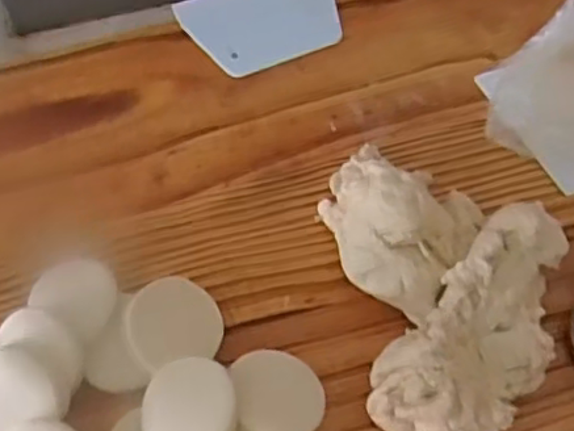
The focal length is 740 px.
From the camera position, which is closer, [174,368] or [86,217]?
[174,368]

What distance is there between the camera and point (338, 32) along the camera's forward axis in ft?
2.182

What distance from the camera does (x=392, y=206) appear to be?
0.537m

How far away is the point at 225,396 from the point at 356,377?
0.347ft

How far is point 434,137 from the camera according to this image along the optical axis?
631 millimetres

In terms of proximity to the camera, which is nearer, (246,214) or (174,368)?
(174,368)

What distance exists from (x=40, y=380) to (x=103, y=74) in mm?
280

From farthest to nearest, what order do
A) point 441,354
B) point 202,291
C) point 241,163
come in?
point 241,163, point 202,291, point 441,354

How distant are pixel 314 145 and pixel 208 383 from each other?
224 mm

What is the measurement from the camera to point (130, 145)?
0.613 meters

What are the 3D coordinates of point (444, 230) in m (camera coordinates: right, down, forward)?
(0.113, 0.010, 0.548)

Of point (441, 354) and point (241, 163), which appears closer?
point (441, 354)

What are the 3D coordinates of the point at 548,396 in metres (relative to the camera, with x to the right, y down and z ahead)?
(0.182, 0.126, 0.545)

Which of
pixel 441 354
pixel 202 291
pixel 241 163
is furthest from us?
pixel 241 163

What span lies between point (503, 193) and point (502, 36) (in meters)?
0.156

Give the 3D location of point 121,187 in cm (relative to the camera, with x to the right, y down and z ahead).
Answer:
(-13.4, -2.3, 59.4)

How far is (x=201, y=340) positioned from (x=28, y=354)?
11.9 cm

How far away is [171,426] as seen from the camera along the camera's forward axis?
48.6 cm

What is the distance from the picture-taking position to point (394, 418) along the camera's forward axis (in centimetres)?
50.3

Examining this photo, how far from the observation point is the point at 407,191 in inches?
21.27

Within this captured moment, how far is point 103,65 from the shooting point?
0.648 meters

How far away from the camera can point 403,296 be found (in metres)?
0.531

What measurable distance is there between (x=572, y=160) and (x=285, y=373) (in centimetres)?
30.0
